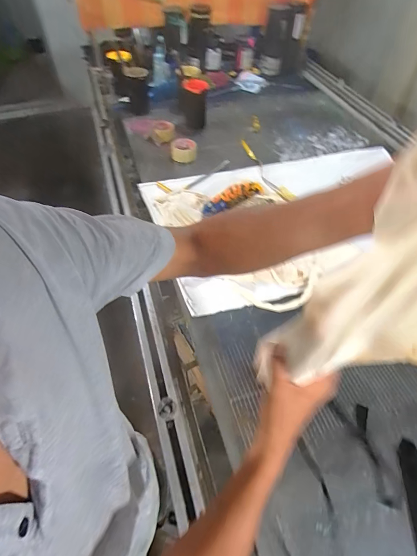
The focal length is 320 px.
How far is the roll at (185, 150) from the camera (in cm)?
124.3
